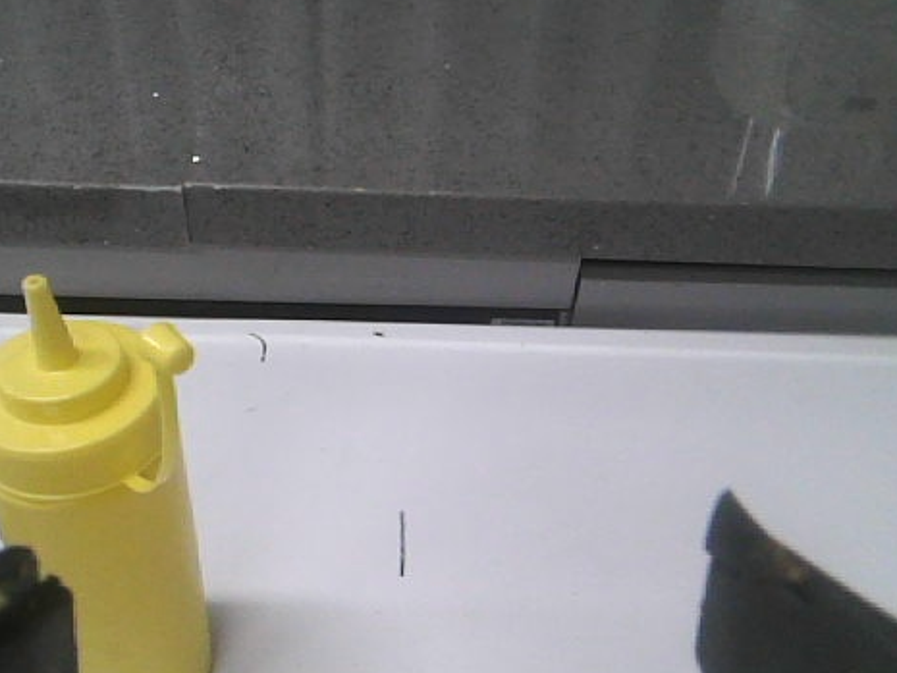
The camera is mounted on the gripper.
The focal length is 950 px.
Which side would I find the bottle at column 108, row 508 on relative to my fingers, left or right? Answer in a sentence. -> Compared with the jaws, the bottle at column 108, row 508 is off to the left.
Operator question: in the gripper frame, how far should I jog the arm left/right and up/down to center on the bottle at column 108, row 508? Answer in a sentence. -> Aligning the claw with the bottle at column 108, row 508 in the gripper frame takes 7.9 cm left and 7.4 cm down.
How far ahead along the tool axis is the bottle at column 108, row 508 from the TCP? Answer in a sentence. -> The bottle at column 108, row 508 lies ahead of the gripper tips, along the gripper axis, by 15.1 cm.
